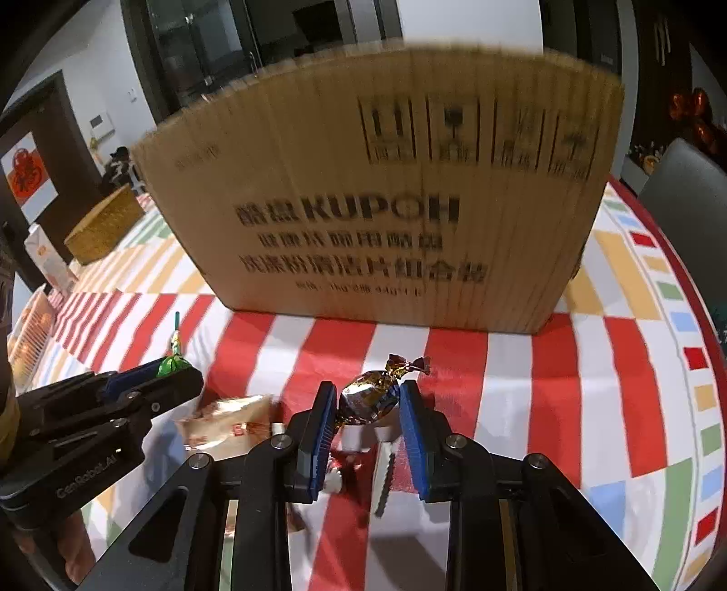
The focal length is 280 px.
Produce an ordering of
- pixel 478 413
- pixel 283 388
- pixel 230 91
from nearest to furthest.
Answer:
pixel 230 91, pixel 478 413, pixel 283 388

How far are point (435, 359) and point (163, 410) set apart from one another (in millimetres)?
157

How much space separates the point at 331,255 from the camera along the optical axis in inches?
5.31

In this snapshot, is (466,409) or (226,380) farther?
(226,380)

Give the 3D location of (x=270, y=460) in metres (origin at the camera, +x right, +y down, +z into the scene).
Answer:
(-0.027, 0.041, 0.067)

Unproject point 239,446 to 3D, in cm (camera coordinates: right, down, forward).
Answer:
(-6.1, 6.4, 11.3)

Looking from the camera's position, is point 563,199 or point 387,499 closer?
point 563,199

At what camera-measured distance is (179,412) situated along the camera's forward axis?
0.16 meters

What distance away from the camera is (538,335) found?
6.13 inches

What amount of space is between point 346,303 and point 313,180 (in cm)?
8.2

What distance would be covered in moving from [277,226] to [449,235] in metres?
0.08

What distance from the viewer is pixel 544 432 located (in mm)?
120

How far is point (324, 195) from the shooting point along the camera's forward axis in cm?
10.6

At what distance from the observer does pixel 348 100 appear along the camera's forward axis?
7.1 cm

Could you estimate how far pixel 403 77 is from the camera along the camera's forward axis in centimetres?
6.2

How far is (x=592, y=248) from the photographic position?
0.19 metres

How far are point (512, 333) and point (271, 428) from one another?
0.15 metres
